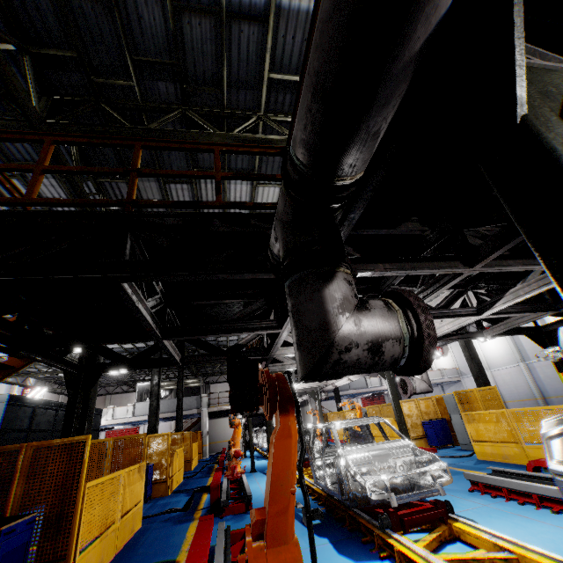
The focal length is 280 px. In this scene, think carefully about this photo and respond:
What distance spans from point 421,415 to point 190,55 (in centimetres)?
1684

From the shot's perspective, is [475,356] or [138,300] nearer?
[138,300]

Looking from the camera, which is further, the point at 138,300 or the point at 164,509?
the point at 164,509

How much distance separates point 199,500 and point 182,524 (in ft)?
8.60

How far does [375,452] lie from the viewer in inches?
229

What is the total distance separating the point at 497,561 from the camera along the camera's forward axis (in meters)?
3.55

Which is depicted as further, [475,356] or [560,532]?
[475,356]

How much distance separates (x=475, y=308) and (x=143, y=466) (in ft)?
31.6

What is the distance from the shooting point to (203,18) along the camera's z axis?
5477mm

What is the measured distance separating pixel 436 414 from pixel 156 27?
18047 mm

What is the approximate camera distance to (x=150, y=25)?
5469mm

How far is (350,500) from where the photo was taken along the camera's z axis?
5.35 m

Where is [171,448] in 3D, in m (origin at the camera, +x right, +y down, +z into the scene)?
(-5.93, 9.03, 15.24)

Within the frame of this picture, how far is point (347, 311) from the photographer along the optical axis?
171 centimetres

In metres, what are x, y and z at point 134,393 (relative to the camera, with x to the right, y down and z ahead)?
(-19.48, 14.83, 37.22)

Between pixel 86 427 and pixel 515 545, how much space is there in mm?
8414

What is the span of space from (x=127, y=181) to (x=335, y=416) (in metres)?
24.1

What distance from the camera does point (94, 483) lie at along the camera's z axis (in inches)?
203

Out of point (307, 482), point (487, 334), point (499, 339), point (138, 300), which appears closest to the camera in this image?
point (138, 300)

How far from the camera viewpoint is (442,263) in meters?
3.47

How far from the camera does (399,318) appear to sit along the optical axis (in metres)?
1.76

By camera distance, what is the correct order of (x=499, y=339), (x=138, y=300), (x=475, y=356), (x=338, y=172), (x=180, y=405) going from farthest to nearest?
(x=499, y=339) → (x=180, y=405) → (x=475, y=356) → (x=138, y=300) → (x=338, y=172)

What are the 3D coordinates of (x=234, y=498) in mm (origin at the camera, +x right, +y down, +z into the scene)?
(-1445, 6656, 8641)
